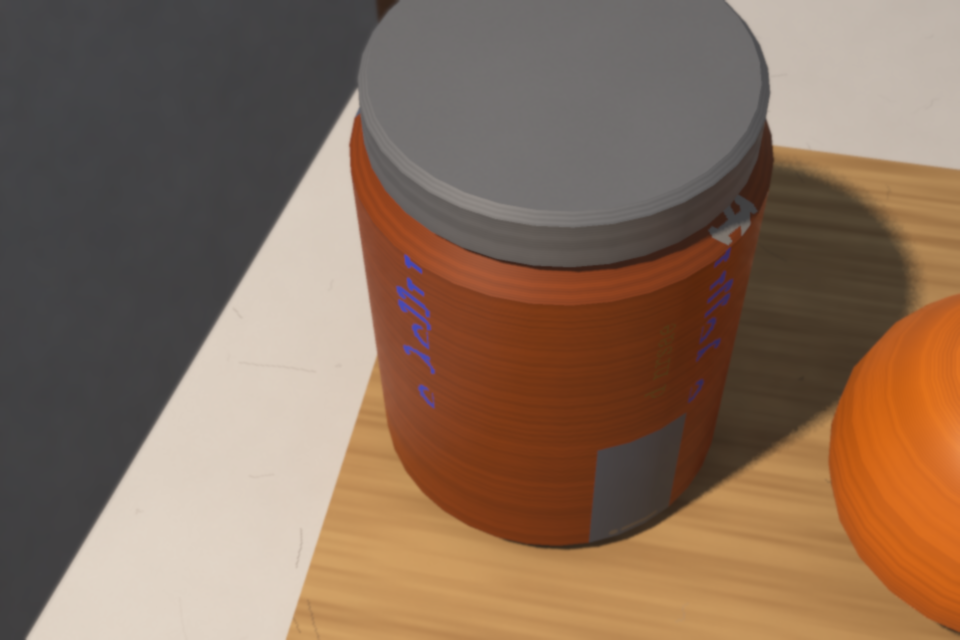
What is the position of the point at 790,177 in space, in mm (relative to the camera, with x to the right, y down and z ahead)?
(96, -44, 397)

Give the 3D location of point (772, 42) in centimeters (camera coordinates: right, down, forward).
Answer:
(9.9, -9.4, 43.6)

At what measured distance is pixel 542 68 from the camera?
0.250 m

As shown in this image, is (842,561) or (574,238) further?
(842,561)

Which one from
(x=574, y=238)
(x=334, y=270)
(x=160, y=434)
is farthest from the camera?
(x=334, y=270)

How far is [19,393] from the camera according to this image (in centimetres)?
59.5

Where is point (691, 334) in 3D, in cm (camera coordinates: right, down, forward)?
(4.3, 0.3, 26.2)

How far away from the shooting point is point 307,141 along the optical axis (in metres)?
0.844

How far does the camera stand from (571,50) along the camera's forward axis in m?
0.253

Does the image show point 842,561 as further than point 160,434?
No

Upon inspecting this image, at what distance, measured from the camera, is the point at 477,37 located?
0.256m

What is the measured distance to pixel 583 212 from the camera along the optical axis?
22.7 cm

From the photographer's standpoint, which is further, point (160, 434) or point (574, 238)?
point (160, 434)

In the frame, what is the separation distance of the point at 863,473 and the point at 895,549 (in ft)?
0.056

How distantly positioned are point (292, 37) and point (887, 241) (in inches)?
19.13

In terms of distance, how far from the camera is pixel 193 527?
1.078 feet

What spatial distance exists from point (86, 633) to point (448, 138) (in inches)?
6.26

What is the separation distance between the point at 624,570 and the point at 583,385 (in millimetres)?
76

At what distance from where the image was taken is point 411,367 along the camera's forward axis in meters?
0.281

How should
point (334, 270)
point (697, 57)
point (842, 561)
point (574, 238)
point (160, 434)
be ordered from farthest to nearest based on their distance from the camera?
1. point (334, 270)
2. point (160, 434)
3. point (842, 561)
4. point (697, 57)
5. point (574, 238)

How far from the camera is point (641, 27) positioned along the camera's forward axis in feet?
0.843

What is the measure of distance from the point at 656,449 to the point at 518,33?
0.324 ft

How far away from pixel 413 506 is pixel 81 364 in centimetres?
36.1
